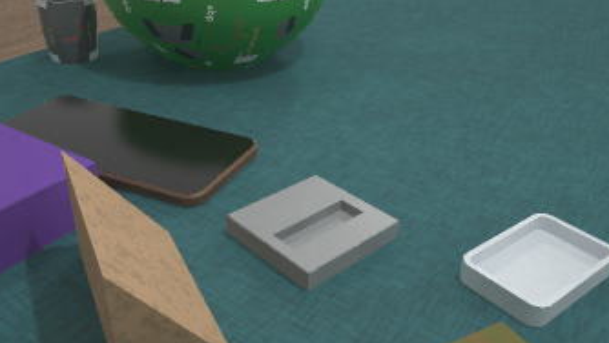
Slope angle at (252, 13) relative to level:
78 degrees
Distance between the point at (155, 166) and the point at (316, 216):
101mm
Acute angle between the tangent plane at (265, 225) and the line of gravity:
90 degrees
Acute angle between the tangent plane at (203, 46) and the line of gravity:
40 degrees
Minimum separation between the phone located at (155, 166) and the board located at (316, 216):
28mm
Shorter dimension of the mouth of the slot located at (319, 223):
15mm
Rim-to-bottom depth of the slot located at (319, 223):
6mm
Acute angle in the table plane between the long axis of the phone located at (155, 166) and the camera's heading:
67 degrees
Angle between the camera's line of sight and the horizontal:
30 degrees
